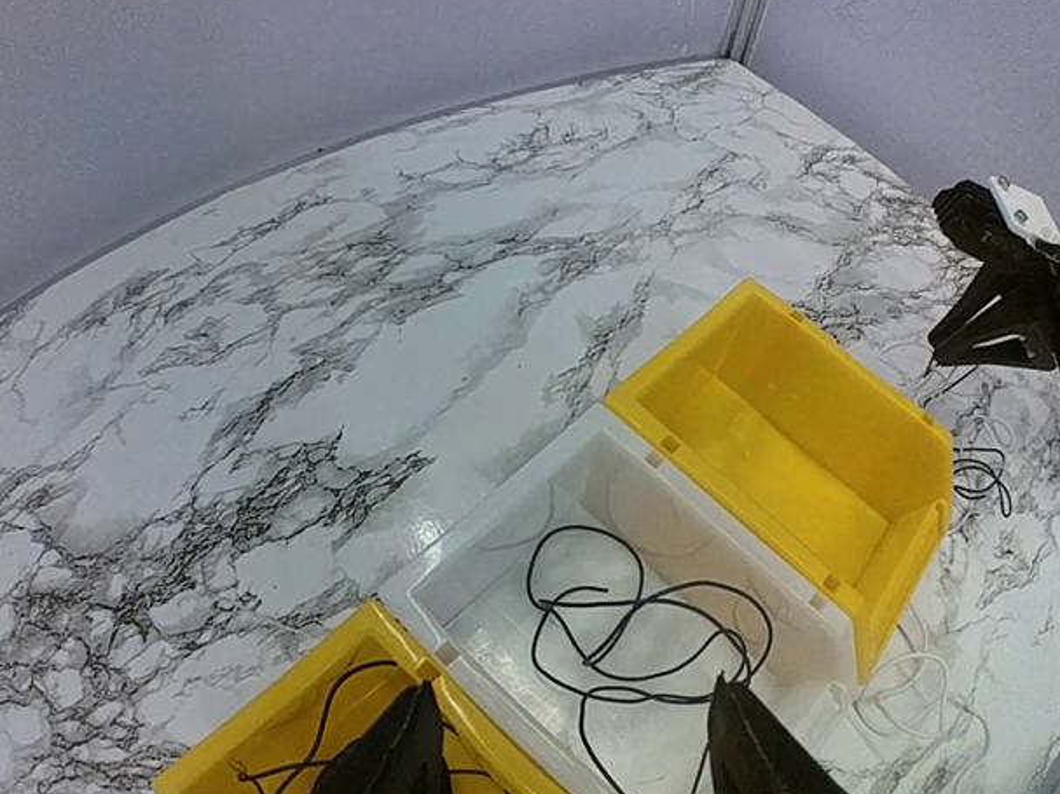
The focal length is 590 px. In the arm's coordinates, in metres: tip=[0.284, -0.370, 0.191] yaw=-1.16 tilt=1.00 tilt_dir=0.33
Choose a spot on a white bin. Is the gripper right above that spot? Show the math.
White bin: at (568, 484)
Where the gripper would land: (543, 729)
Offset right in the image: about 0.012 m
Offset up in the image: about 0.105 m
Image right, in the arm's axes = (cos(yaw), sin(yaw)) = (cos(-1.16), sin(-1.16)) = (0.399, -0.917)
Image up, in the arm's axes = (-sin(yaw), cos(yaw)) = (0.917, 0.399)
Move = offset right * image right + offset up * image up = 0.012 * (0.399, -0.917) + 0.105 * (0.917, 0.399) = (0.101, 0.031) m
New position = tip + move = (0.284, -0.370) + (0.101, 0.031) = (0.385, -0.339) m
Length of the move = sqrt(0.101^2 + 0.031^2) = 0.106 m
Lined up (within 0.02 m)? 0.106 >= 0.02, so no
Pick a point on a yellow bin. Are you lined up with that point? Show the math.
Yellow bin: at (821, 458)
Where the gripper would land: (543, 729)
Offset right in the image: about 0.167 m
Offset up in the image: about 0.143 m
Image right, in the arm's axes = (cos(yaw), sin(yaw)) = (cos(-1.16), sin(-1.16)) = (0.399, -0.917)
Image up, in the arm's axes = (-sin(yaw), cos(yaw)) = (0.917, 0.399)
Move = offset right * image right + offset up * image up = 0.167 * (0.399, -0.917) + 0.143 * (0.917, 0.399) = (0.198, -0.096) m
New position = tip + move = (0.284, -0.370) + (0.198, -0.096) = (0.482, -0.466) m
Length of the move = sqrt(0.198^2 + (-0.096)^2) = 0.220 m
Lined up (within 0.02 m)? 0.220 >= 0.02, so no
